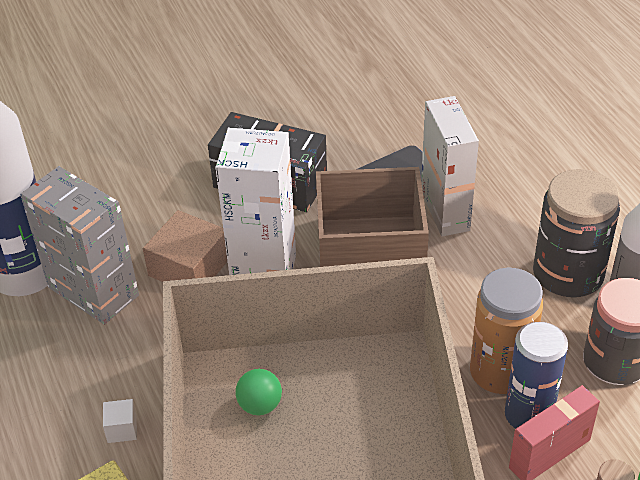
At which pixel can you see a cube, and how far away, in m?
(119, 421), 1.225 m

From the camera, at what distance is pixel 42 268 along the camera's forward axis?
4.546ft

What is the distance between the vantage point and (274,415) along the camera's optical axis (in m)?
1.26

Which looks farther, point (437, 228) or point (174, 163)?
point (174, 163)

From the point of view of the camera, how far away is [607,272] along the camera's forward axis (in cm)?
139.7

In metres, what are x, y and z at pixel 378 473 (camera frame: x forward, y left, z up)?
(1.204, -0.062, -0.248)

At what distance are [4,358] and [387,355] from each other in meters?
0.45

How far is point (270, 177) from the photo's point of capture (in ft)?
4.09

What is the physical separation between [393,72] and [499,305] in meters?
0.60

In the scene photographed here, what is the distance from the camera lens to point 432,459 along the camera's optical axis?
1.21m

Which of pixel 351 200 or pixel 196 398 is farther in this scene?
pixel 351 200

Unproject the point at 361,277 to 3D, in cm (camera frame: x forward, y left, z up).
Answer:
(126.1, -4.6, -4.2)

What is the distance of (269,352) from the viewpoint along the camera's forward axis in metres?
1.32

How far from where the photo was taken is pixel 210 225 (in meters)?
1.40

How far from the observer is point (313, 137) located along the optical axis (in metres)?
1.47

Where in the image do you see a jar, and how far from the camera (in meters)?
(576, 232), 1.285 meters

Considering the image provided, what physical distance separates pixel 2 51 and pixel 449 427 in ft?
3.18

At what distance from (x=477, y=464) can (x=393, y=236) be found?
13.68 inches

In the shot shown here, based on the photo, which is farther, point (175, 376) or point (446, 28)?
point (446, 28)
